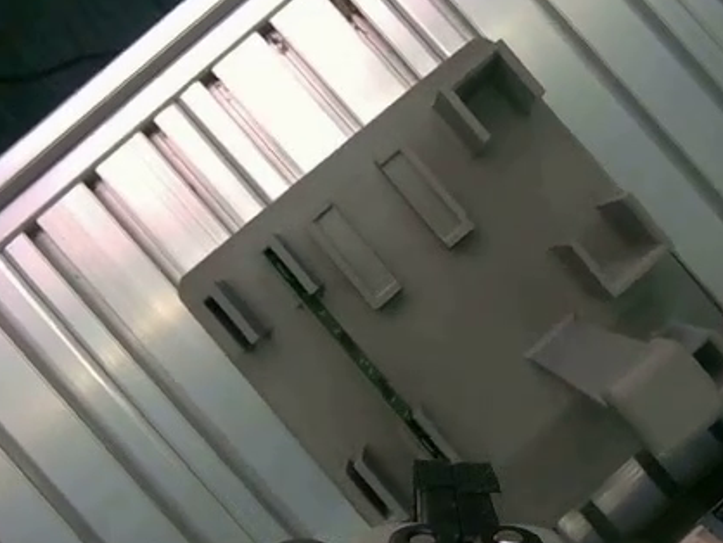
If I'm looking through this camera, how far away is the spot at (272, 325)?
about 35 centimeters
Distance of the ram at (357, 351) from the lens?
about 35 centimeters
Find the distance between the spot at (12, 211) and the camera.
about 36 centimeters
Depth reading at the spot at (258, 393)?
about 35 centimeters
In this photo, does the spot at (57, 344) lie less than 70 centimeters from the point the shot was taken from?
yes
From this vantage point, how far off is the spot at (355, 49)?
about 35 centimeters
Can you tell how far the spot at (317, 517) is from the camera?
about 36 centimeters
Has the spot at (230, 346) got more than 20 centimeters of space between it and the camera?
yes
